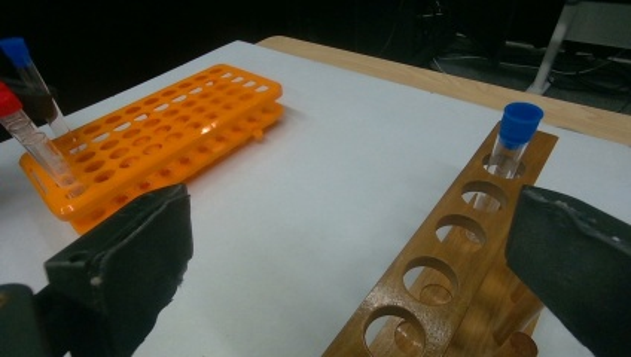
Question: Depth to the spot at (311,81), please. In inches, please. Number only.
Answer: 18.4

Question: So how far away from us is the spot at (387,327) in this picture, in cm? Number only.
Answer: 19.3

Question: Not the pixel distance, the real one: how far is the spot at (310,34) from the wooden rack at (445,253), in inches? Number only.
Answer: 64.3

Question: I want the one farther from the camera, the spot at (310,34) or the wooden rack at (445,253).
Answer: spot at (310,34)

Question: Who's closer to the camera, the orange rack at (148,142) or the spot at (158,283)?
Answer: spot at (158,283)

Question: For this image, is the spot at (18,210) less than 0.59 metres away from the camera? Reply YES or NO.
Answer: YES

